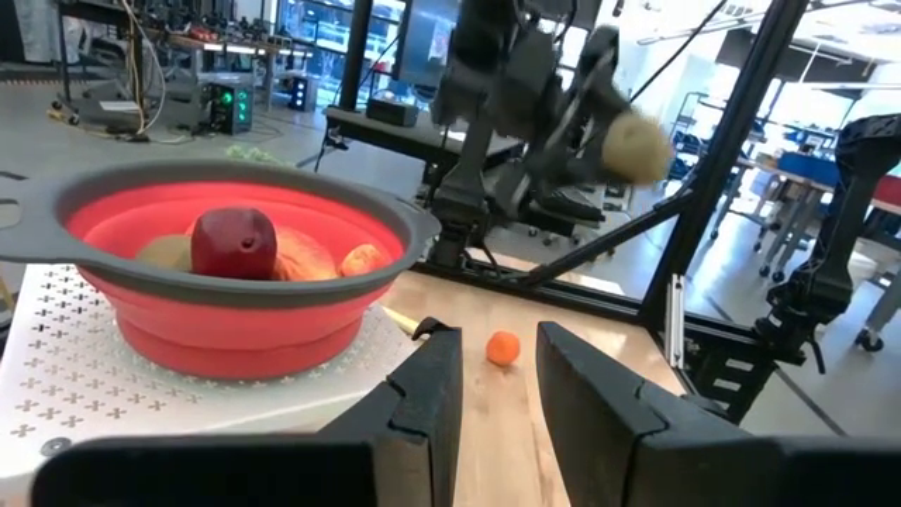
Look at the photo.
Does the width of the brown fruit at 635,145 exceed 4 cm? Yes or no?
yes
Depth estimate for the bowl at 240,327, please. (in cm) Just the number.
20.8
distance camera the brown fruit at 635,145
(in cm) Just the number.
36.9
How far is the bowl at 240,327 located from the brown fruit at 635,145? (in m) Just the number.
0.318
